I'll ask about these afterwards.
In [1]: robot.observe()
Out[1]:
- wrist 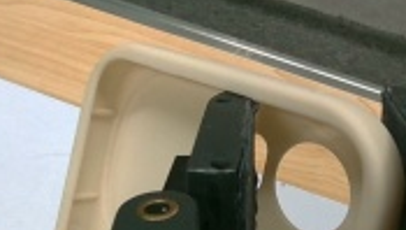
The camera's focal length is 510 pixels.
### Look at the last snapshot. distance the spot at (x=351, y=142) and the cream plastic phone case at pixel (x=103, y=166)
0.100 meters

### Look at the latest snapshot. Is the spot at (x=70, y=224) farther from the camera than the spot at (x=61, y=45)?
no

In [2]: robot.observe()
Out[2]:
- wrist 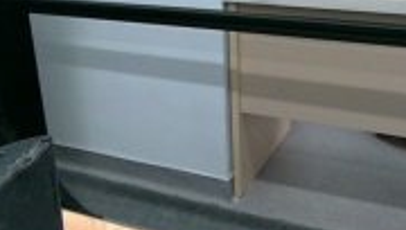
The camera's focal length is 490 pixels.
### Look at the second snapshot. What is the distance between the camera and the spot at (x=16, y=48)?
1.605 meters

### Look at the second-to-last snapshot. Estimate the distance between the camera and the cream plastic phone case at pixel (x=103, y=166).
0.171 meters

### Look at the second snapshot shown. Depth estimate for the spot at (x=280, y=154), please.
1.985 meters

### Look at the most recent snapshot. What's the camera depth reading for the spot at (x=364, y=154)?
1.941 meters

